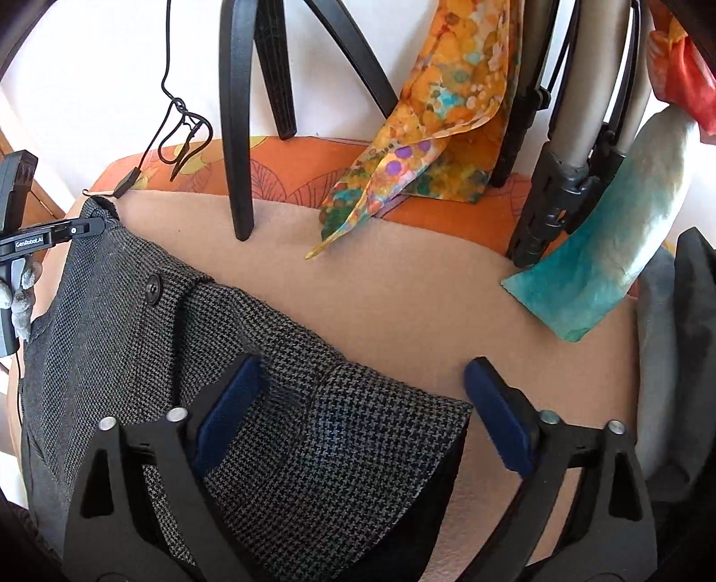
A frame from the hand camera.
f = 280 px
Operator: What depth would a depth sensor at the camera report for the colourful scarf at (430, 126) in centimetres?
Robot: 11.2
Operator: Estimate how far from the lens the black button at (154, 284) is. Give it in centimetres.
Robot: 11.6
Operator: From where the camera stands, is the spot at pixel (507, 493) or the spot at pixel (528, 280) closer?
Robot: spot at pixel (507, 493)
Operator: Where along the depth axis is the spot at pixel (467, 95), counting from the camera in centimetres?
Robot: 9.4
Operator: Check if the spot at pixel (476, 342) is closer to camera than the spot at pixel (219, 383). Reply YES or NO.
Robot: NO
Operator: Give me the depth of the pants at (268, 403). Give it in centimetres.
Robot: 9.8
